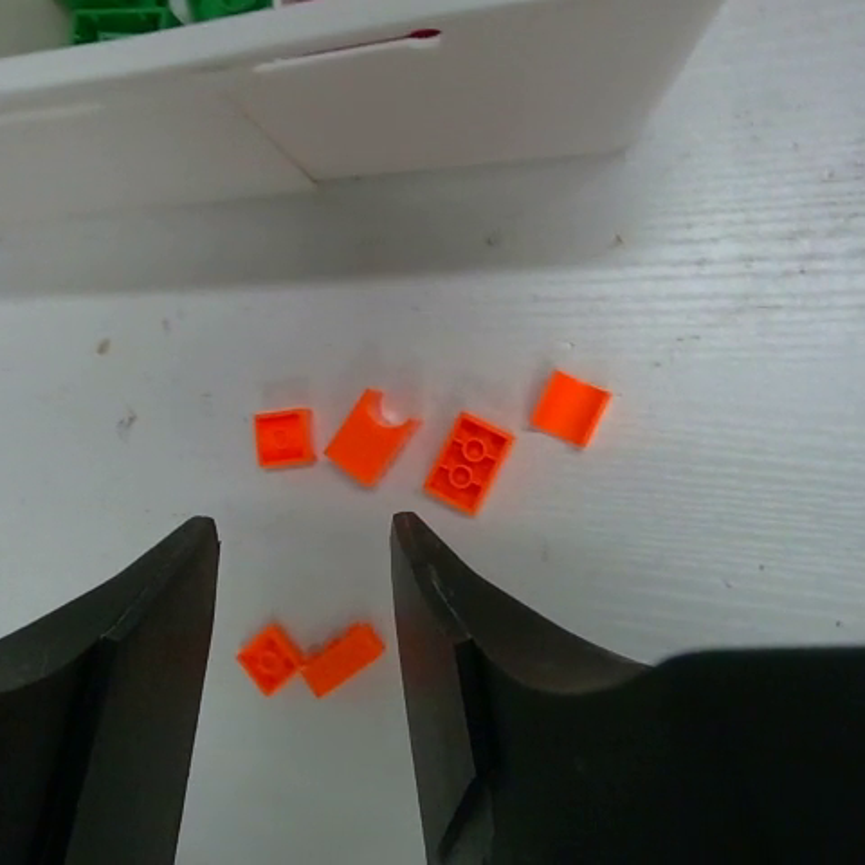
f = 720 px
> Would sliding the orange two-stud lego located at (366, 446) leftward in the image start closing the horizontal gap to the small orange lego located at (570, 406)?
No.
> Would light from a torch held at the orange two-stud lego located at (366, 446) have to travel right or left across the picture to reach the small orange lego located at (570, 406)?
Right.
